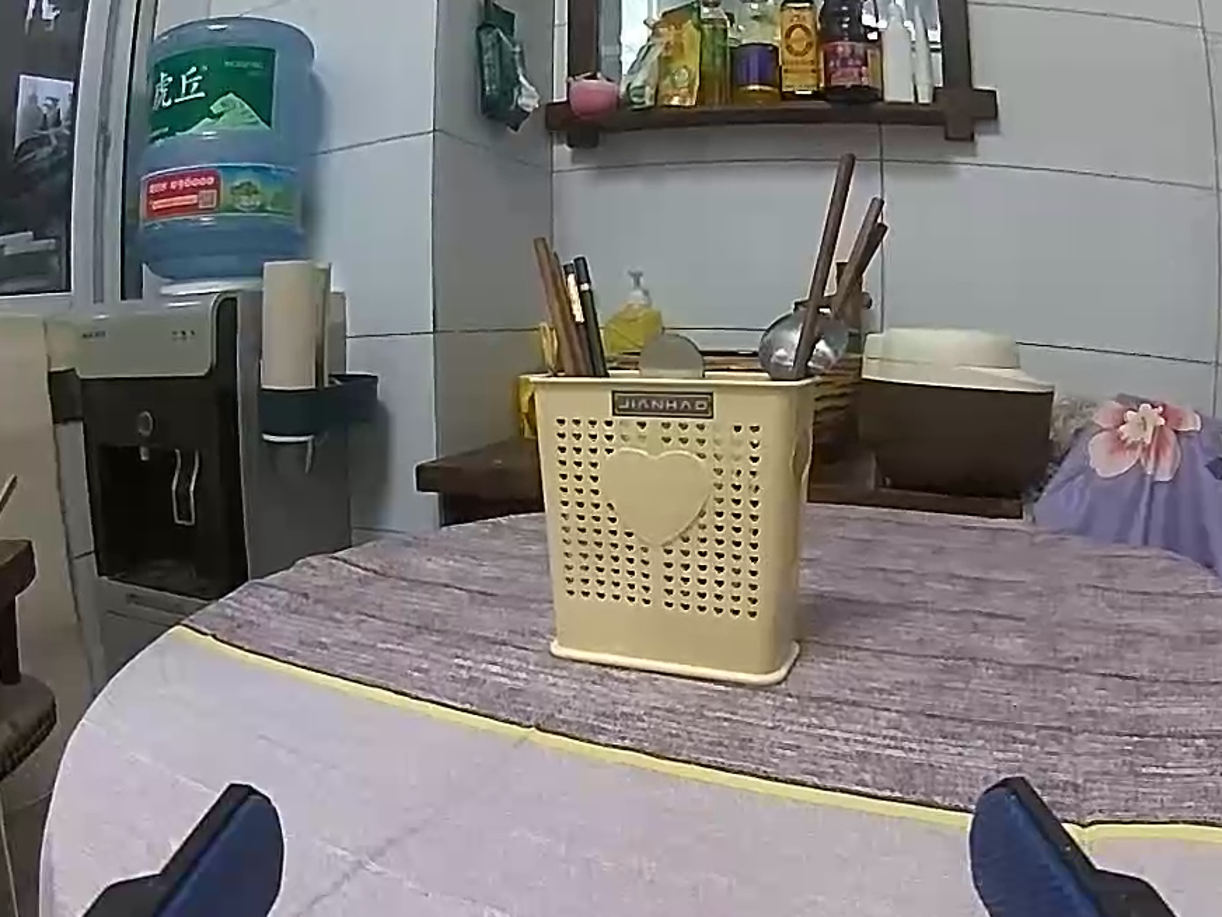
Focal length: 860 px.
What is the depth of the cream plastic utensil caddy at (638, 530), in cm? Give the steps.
True size ≈ 13.3 cm
Edge pixels: (547, 530), (799, 530)
Size in the image = 799 − 547 = 252 px
Depth = focal length × true size / size in the image = 860 × 13.3 / 252 = 45.4 cm
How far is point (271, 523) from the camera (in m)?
1.123
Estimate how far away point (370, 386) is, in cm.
116.2
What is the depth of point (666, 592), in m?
0.446
